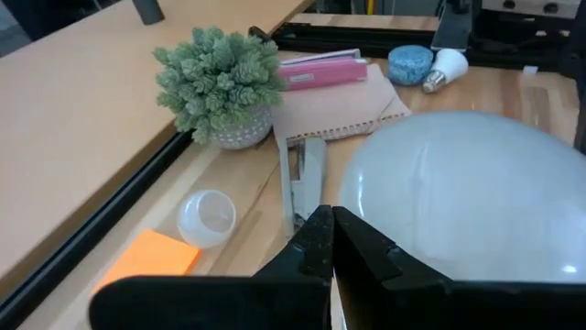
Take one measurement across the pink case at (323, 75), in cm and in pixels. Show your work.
Actual size ≈ 3.9 cm
Opposite edges: (321, 60), (325, 86)
Apparent size = √((325 - 321)² + (86 - 60)²) = 26 px
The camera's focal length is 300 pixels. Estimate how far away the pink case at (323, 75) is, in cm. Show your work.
Distance = focal length · actual size / apparent size = 300 · 3.9 / 26 = 45.0 cm
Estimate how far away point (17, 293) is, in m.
0.27
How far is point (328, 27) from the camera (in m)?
0.58
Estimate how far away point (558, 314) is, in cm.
3.4
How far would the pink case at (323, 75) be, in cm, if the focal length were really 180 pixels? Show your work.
Distance = focal length · actual size / apparent size = 180 · 3.9 / 26 = 27.0 cm
